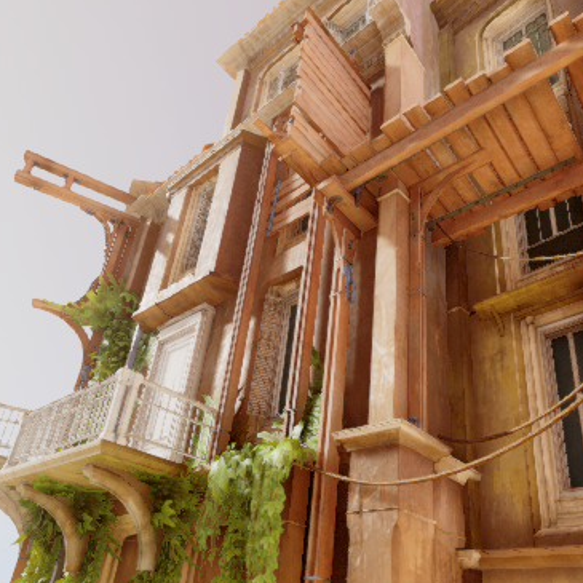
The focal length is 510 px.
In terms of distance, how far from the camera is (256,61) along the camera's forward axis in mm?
15406

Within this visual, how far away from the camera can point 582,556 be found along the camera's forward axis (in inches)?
193

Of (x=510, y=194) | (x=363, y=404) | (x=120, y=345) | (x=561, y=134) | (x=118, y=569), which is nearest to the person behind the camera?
(x=363, y=404)

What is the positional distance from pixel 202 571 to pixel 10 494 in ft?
19.4

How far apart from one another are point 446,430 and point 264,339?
3584 millimetres

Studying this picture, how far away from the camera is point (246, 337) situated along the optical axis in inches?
361

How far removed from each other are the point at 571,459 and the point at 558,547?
1.53 meters

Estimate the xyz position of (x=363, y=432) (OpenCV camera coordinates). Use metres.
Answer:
(0.83, 1.63, 5.65)

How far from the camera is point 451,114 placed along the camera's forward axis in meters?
6.94

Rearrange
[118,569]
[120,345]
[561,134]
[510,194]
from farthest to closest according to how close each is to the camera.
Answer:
[120,345] → [118,569] → [510,194] → [561,134]

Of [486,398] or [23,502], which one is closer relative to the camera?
[486,398]

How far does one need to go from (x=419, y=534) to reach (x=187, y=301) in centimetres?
711

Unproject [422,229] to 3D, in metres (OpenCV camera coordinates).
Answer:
(1.95, -0.87, 7.63)

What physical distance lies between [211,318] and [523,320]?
594 cm

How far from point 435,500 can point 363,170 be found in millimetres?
4741

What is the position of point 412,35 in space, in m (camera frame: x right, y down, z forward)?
(2.42, -4.85, 10.72)

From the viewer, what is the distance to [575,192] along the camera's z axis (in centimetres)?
775

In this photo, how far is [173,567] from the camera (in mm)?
7048

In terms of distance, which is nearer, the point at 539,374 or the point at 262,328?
the point at 539,374

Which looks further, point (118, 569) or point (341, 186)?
point (118, 569)

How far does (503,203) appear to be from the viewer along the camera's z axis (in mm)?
7989

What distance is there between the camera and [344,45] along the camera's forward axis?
1101 centimetres

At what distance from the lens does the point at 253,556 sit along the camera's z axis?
5.71m
